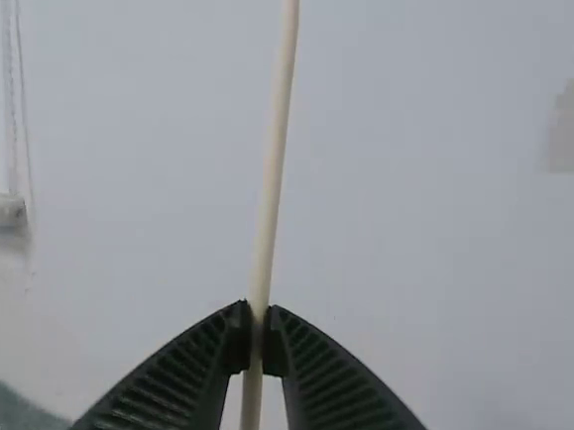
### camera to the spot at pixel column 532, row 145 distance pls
326 mm

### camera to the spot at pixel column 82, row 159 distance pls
504 mm

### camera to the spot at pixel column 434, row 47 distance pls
342 mm

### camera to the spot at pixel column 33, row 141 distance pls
529 mm

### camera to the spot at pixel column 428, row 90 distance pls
348 mm

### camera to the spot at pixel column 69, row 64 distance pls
488 mm

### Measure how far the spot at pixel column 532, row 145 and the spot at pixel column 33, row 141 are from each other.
519 mm

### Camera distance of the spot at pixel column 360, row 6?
362 mm

